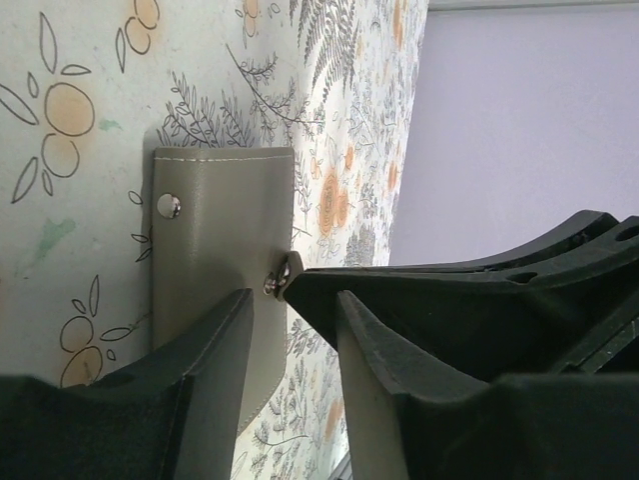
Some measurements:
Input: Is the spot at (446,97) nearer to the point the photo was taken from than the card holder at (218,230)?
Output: no
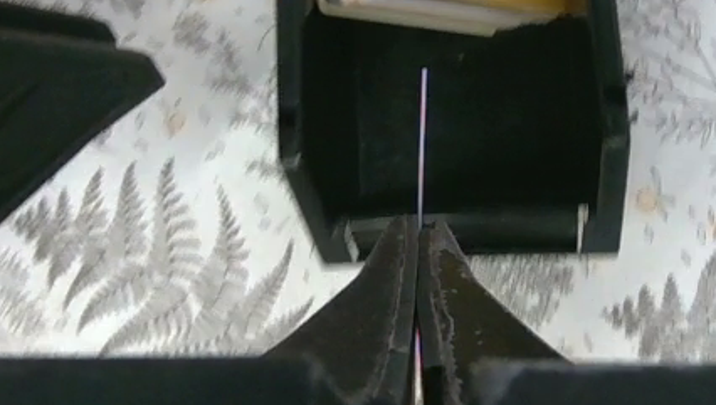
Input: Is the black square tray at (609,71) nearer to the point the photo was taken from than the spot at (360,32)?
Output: yes
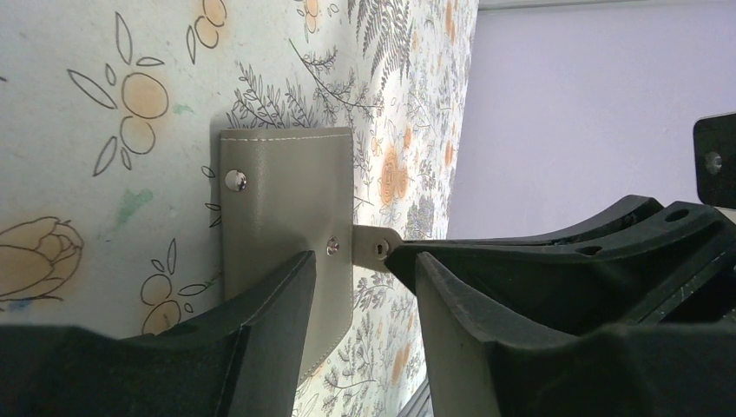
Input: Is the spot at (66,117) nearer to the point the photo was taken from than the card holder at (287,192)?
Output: yes
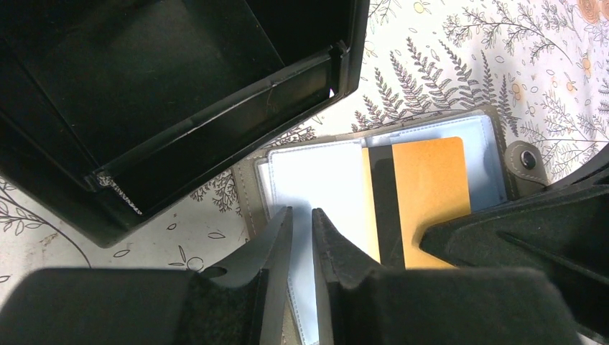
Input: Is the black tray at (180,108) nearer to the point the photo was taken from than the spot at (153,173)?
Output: no
